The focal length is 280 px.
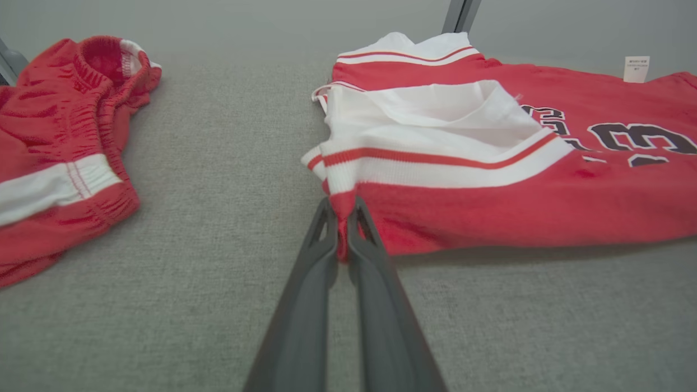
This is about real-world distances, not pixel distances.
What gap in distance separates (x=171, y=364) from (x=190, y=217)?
76 mm

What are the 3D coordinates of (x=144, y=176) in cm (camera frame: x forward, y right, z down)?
(18.1, -13.6, -1.3)

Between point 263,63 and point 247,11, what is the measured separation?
29.9 cm

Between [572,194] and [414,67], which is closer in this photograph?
[572,194]

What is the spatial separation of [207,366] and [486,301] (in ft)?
0.444

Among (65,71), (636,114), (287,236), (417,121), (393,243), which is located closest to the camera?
(393,243)

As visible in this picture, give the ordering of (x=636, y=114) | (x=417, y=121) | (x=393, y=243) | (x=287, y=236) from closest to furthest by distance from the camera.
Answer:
(x=393, y=243) < (x=287, y=236) < (x=417, y=121) < (x=636, y=114)

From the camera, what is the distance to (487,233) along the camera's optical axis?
0.443ft

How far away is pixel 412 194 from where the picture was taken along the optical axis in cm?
12.7

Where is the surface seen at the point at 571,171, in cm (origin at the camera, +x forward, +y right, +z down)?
(15.1, 12.7, -1.4)

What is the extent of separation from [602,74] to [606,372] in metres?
0.346

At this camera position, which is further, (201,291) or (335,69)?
(335,69)

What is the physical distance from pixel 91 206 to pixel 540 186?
0.234 m

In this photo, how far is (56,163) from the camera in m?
0.136

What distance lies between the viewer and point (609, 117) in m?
0.230

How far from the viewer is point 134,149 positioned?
198 millimetres

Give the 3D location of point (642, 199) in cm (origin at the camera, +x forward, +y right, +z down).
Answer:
(14.2, 16.1, 0.2)

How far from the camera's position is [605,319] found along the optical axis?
135 millimetres

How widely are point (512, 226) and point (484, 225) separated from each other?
0.014 metres

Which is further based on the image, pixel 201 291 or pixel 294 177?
pixel 294 177

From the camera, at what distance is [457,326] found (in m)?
0.133

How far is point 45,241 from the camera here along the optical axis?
134 mm

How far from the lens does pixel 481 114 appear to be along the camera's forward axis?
0.161 m
